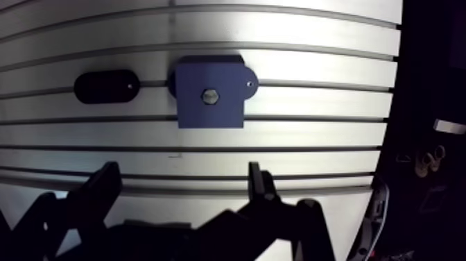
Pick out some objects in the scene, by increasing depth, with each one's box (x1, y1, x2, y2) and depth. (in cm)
1. metal hex bolt: [201, 89, 220, 105], 28.5 cm
2. black oval plate: [74, 70, 140, 104], 33.2 cm
3. beige shoe: [430, 145, 446, 172], 136.7 cm
4. beige shoe: [415, 153, 435, 178], 143.4 cm

